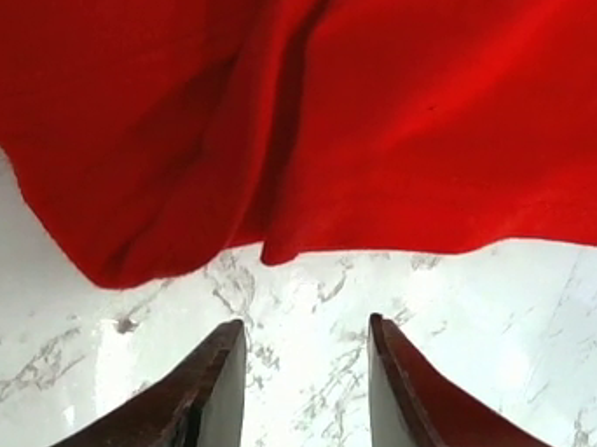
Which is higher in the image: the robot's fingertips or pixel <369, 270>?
Pixel <369, 270>.
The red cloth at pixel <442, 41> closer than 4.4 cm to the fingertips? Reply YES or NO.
NO.
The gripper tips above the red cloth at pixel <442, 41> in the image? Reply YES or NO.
NO.
